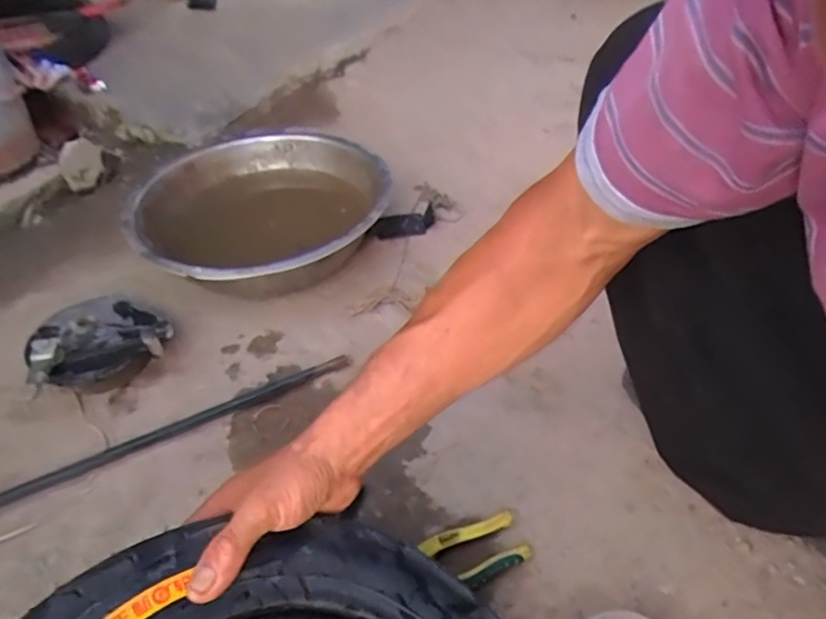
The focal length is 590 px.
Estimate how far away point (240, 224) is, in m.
0.848
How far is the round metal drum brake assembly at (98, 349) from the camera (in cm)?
73.7
